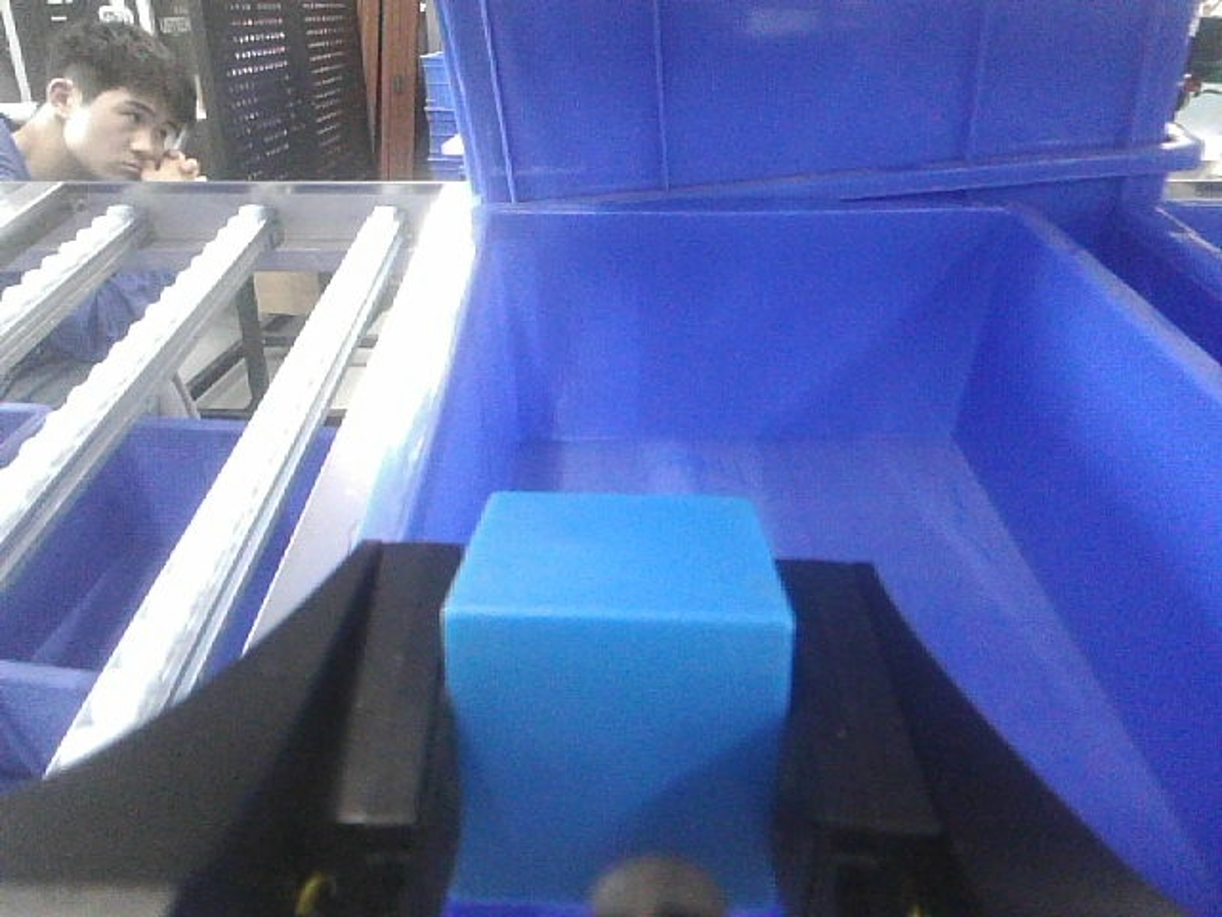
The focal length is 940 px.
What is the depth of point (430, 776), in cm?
8.4
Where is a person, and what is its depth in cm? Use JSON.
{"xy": [105, 115], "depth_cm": 138.5}
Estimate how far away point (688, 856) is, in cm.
9.8
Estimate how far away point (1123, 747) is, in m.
0.439
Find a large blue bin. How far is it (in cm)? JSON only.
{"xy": [1070, 480], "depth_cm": 50.0}
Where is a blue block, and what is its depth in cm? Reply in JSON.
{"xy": [615, 690], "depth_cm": 9.0}
